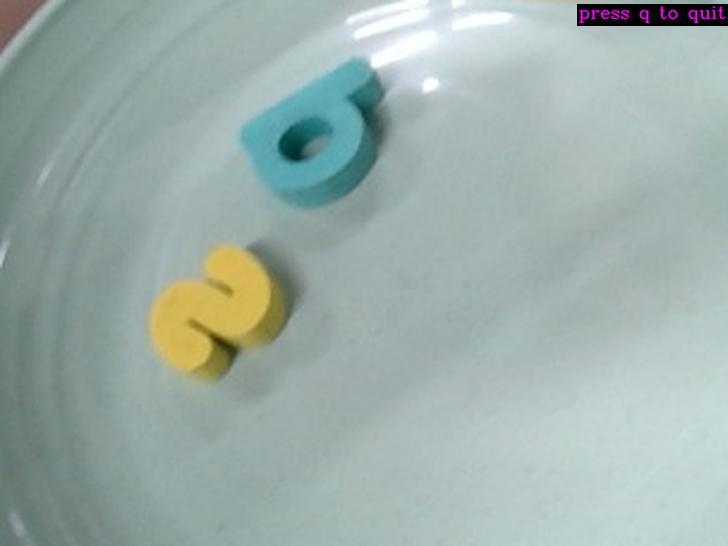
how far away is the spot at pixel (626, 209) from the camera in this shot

The spot at pixel (626, 209) sits about 173 mm away.

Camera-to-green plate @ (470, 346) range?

The depth is 170 mm.

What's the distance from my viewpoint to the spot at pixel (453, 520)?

157 mm or so.

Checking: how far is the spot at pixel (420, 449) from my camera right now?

About 164 mm from the camera.

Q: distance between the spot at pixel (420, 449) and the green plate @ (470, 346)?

It comes to 21 mm.

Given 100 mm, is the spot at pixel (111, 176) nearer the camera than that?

nope

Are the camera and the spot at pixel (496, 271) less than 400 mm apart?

yep

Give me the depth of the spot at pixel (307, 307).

That's 184 mm.

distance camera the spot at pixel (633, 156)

177 mm, roughly.

